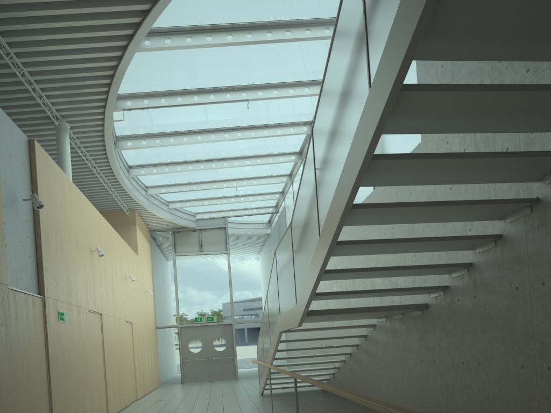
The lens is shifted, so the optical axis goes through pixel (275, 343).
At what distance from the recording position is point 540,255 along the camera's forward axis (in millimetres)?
3514

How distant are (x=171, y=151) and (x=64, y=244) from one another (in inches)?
204

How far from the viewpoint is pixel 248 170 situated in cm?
1294

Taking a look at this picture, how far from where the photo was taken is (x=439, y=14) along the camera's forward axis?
2.03 metres

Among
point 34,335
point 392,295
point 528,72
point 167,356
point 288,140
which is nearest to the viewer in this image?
point 528,72

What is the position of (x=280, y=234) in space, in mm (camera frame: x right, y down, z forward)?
(186, -3976, 16656)

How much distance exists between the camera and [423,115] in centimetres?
263

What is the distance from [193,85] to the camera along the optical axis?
818 cm

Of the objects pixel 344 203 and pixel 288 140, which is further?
pixel 288 140

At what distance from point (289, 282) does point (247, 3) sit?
13.0 ft

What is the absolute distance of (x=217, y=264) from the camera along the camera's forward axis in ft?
55.4

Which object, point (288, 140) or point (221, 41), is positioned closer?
point (221, 41)

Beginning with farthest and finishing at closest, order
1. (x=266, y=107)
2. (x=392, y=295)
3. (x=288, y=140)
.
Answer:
(x=288, y=140), (x=266, y=107), (x=392, y=295)

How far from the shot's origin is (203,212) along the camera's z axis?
16.8 meters

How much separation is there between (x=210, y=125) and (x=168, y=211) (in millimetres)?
5603

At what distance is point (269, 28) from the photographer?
6.87 meters

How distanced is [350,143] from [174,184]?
446 inches

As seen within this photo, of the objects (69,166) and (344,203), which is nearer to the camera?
(344,203)

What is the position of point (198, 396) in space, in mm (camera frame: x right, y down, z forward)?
(-2011, 1385, 11988)

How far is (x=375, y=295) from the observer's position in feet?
16.8

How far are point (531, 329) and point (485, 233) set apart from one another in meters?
1.05

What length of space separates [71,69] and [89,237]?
2.71 metres

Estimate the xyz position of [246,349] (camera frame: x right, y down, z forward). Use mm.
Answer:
(-1090, 244, 16994)
